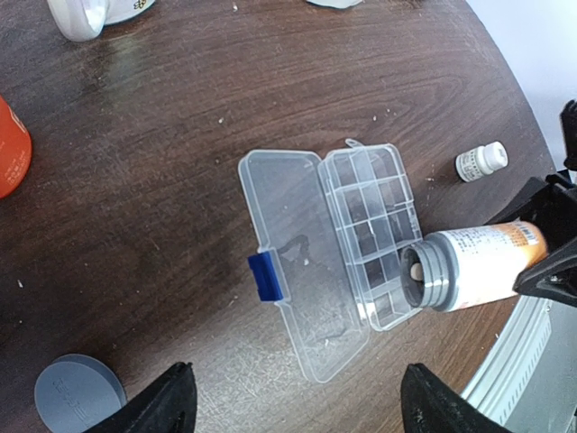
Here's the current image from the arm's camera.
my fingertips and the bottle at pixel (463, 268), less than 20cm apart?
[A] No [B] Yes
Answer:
B
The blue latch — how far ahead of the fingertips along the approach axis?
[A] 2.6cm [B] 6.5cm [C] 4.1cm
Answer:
B
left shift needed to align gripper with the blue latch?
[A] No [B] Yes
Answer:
B
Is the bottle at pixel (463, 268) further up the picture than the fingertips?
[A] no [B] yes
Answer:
B
